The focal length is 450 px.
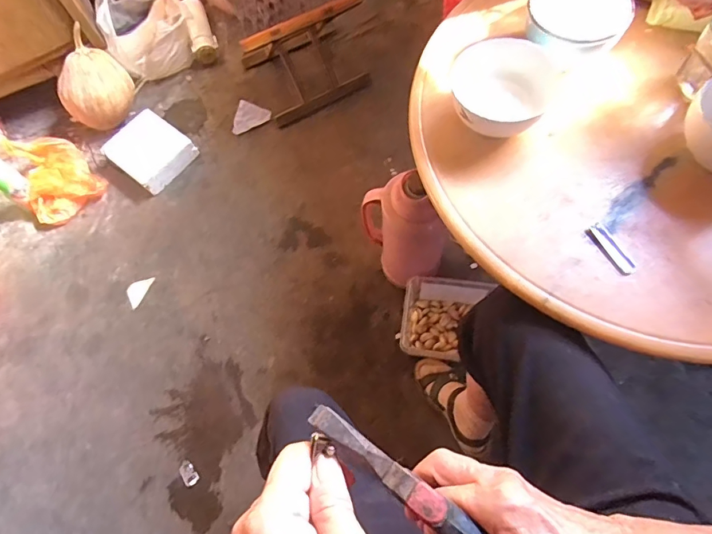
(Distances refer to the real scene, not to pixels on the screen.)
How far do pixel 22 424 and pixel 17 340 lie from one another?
0.644ft

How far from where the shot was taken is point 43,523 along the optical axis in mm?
894

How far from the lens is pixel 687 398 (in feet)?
2.939

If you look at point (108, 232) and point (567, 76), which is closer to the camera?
point (567, 76)

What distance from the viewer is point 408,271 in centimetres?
87.6

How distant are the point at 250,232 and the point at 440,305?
0.476 m

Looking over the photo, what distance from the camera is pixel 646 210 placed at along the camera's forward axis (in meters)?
0.511

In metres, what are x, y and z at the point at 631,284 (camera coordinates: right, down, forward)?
(0.290, 0.018, 0.472)

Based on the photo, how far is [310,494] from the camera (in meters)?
0.230

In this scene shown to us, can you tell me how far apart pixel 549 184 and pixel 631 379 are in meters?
0.604

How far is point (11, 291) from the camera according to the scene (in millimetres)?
1074

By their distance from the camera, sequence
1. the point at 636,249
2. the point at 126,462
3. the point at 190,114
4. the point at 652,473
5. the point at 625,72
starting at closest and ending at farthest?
the point at 652,473 < the point at 636,249 < the point at 625,72 < the point at 126,462 < the point at 190,114

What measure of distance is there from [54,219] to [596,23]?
1.192m

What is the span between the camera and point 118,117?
1151mm

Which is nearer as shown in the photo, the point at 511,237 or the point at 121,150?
the point at 511,237

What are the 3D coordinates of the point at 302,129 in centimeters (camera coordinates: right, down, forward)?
(-13.9, -35.4, 115.8)

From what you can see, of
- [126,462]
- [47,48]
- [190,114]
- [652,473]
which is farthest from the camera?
[190,114]

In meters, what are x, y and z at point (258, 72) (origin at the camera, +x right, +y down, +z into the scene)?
(-0.270, -0.536, 1.236)

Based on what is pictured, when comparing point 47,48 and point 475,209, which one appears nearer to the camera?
point 475,209

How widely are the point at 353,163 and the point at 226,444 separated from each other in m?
0.699

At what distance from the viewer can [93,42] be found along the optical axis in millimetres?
1076

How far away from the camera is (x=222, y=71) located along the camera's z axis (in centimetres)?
125.0

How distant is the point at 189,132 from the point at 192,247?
1.077 ft
